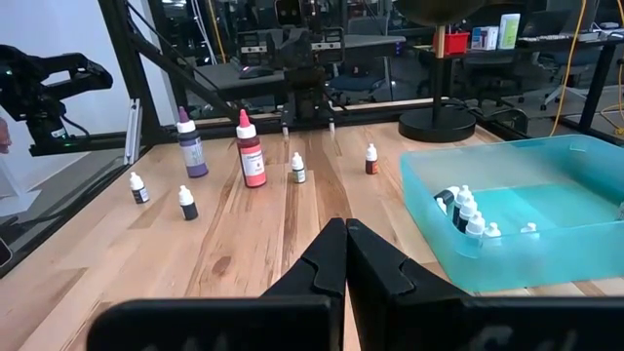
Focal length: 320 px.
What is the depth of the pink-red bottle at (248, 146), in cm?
49.2
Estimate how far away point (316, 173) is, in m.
0.537
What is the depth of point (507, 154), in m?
0.414
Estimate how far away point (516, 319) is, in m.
0.036
